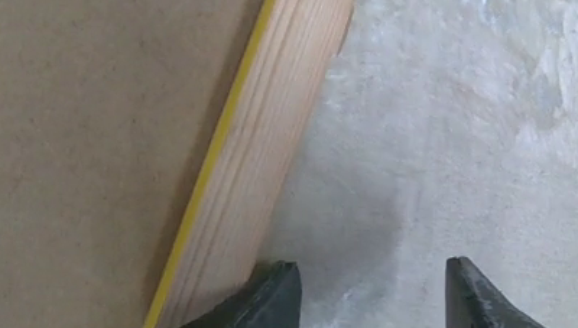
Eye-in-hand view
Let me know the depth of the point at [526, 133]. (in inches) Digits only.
7
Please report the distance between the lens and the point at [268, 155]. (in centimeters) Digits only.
14
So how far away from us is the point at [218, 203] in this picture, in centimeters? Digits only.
14
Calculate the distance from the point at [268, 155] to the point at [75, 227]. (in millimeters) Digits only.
42
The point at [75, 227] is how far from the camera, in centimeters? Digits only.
14
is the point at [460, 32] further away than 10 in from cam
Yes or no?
no
